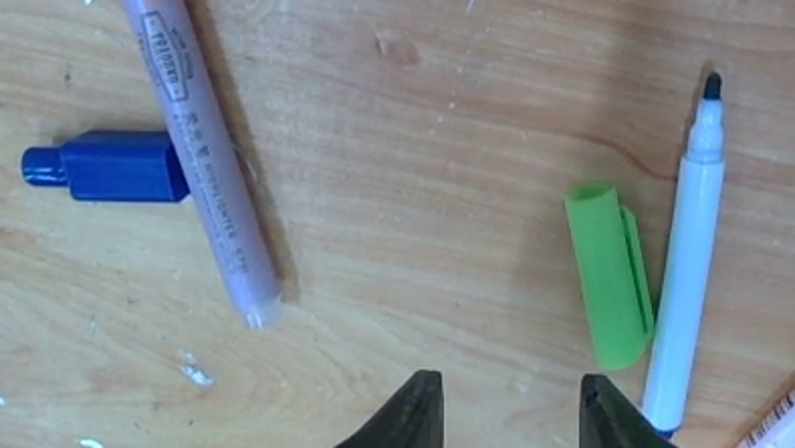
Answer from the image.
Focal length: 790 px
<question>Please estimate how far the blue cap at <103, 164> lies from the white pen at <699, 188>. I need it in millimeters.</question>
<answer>My estimate is 123 mm.</answer>
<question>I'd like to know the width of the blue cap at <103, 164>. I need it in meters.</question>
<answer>About 0.015 m, judging by the image.</answer>
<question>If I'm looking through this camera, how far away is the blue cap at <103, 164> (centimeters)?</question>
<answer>Depth: 16.2 cm.</answer>
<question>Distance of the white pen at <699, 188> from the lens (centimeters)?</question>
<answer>About 16.0 cm.</answer>
